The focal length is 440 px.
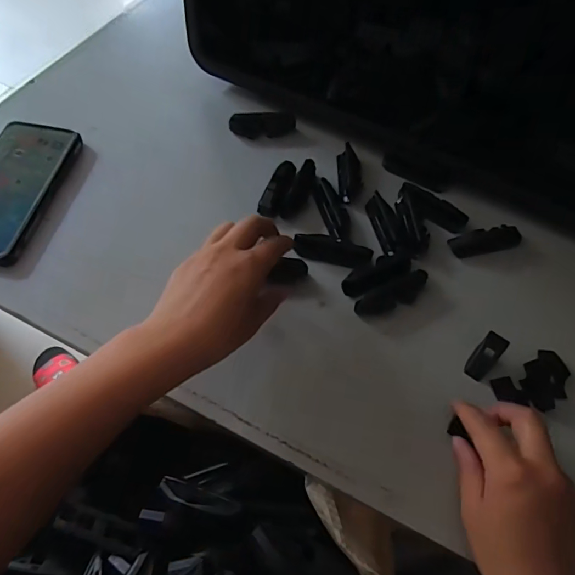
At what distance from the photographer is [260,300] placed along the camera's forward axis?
0.33 meters

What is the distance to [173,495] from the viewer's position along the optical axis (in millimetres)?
330

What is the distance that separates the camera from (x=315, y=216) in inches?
17.67

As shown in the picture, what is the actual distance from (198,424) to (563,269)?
1.215 ft

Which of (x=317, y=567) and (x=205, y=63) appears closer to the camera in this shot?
(x=317, y=567)

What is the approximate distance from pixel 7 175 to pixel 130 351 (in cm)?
29.4

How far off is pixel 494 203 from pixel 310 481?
0.34 meters

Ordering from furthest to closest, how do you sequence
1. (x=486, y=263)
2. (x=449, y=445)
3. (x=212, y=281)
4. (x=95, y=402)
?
(x=486, y=263), (x=449, y=445), (x=212, y=281), (x=95, y=402)

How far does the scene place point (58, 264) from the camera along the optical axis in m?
0.40

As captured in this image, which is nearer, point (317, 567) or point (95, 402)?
point (95, 402)

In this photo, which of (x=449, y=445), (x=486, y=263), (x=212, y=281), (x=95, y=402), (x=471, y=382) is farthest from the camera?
(x=486, y=263)

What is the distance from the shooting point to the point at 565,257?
0.43 metres

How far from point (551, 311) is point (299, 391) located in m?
0.25

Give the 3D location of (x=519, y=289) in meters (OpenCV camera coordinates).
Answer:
(0.218, 0.003, 0.417)

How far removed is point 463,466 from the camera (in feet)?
1.01

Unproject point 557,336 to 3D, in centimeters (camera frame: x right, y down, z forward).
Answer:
(23.7, 4.4, 38.6)

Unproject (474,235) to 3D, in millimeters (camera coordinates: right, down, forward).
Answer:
(180, -49, 429)

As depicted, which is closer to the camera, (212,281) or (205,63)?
(212,281)

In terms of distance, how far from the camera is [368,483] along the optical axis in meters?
0.31

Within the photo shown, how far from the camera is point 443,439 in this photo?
0.33 m

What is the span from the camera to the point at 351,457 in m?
0.32

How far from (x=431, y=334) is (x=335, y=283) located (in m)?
0.09

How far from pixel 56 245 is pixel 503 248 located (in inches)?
16.90
